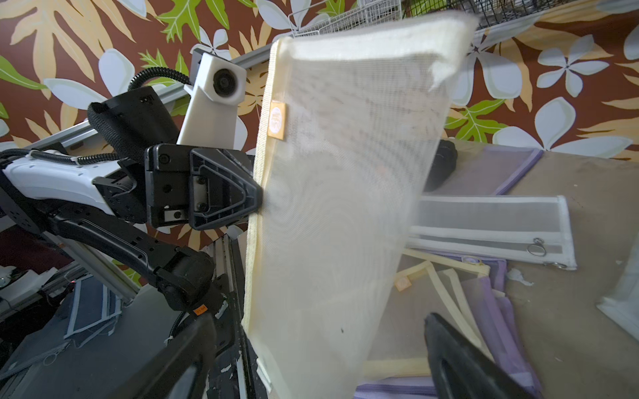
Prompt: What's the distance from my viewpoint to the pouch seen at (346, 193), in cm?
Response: about 11.5 cm

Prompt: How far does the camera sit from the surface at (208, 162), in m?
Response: about 0.181 m

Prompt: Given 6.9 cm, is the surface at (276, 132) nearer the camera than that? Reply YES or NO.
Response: NO

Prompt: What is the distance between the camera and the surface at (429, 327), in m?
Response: about 0.091 m

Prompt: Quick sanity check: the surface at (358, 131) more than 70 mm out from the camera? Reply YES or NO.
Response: YES

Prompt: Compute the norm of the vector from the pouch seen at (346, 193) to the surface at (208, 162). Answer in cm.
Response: about 12.5 cm

